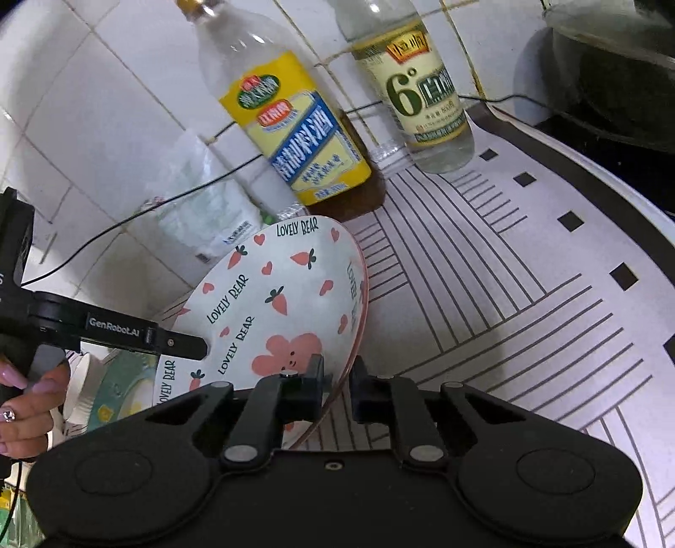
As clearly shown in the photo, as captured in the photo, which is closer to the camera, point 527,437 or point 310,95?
point 527,437

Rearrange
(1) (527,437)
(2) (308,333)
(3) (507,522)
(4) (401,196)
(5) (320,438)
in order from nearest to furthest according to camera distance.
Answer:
(3) (507,522), (1) (527,437), (5) (320,438), (2) (308,333), (4) (401,196)

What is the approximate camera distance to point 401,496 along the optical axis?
0.05 m

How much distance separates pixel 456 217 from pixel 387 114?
15.2 centimetres

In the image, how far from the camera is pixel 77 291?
1.205ft

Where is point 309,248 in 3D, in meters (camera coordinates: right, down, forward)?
(-0.016, -0.031, 0.222)

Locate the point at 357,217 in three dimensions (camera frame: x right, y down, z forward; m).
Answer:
(0.024, -0.070, 0.287)

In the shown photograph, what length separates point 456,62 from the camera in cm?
25.5

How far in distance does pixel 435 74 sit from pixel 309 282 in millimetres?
190

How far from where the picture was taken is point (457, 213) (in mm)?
224

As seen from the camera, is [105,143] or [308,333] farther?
[105,143]

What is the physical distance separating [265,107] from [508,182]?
19.8 centimetres

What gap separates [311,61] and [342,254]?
0.21m

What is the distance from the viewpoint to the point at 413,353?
18.0 cm

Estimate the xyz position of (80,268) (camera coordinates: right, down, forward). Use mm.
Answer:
(-359, -35, 344)

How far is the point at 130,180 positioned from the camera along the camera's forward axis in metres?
0.29

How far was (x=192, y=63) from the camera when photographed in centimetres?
22.2

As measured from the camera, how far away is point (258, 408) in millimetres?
77

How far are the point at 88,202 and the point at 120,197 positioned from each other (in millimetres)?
49

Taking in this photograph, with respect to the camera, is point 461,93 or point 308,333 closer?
point 308,333

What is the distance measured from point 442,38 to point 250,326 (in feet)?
1.12

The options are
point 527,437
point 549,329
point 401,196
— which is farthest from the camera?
point 401,196

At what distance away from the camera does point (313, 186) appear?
26.4 cm
